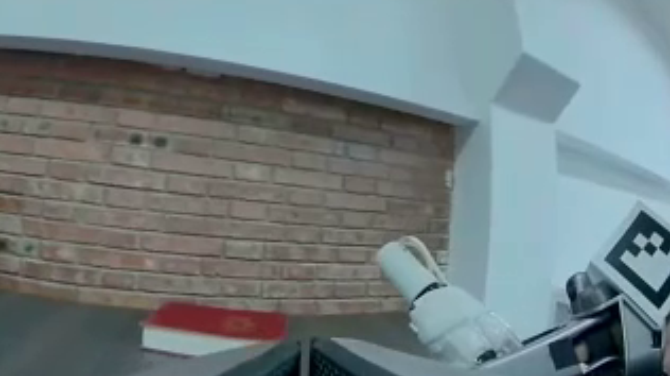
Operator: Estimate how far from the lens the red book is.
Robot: 54.9 cm
